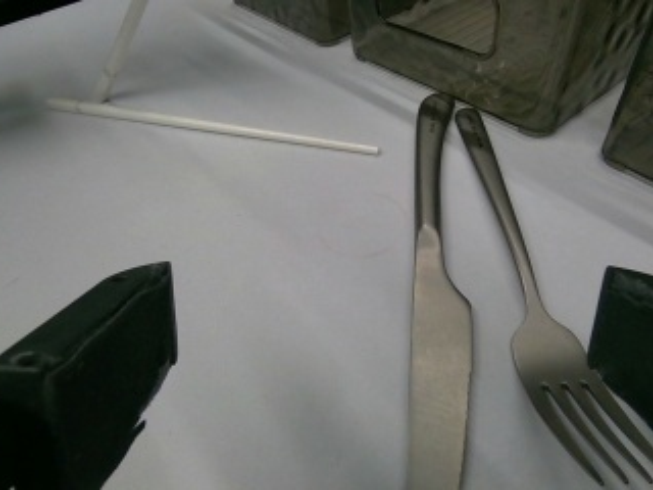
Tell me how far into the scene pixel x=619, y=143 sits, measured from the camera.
18.8 centimeters from the camera.
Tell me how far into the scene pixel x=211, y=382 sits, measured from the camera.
15.7 centimeters from the camera.
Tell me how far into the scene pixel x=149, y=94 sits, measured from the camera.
30.9 centimeters from the camera.
